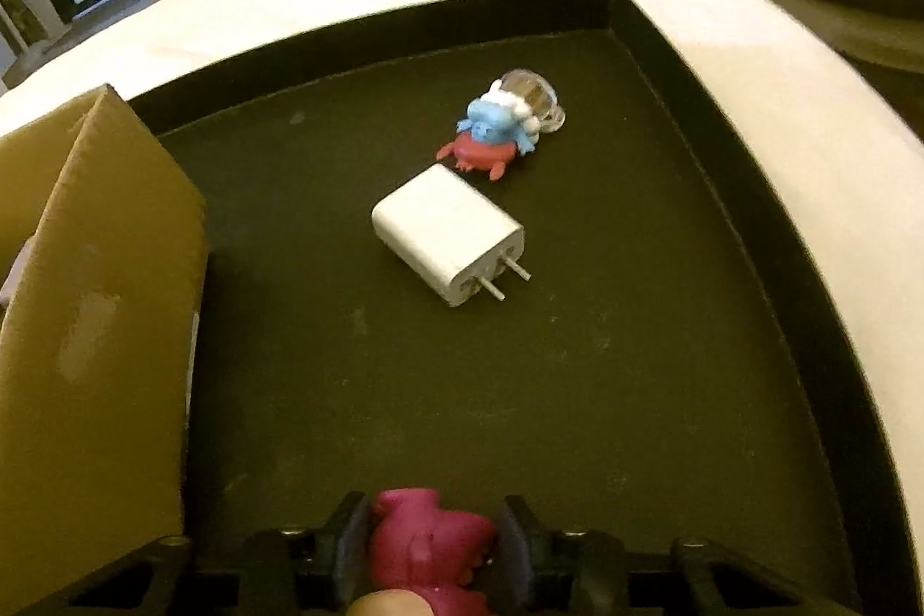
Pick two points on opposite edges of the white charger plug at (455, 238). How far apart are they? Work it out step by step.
True size ≈ 3.8 cm
Edges: (419, 276), (491, 201)
Size in pixels = √((491 - 419)² + (276 - 201)²) = 104 px
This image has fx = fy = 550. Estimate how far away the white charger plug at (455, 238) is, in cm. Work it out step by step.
Depth = focal length · true size / size in pixels = 550 · 3.8 / 104 = 20.1 cm
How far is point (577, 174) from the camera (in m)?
0.216
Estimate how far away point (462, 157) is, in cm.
21.8
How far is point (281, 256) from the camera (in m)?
0.219
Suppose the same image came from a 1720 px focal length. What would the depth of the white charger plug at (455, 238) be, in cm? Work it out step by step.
Depth = focal length · true size / size in pixels = 1720 · 3.8 / 104 = 62.8 cm
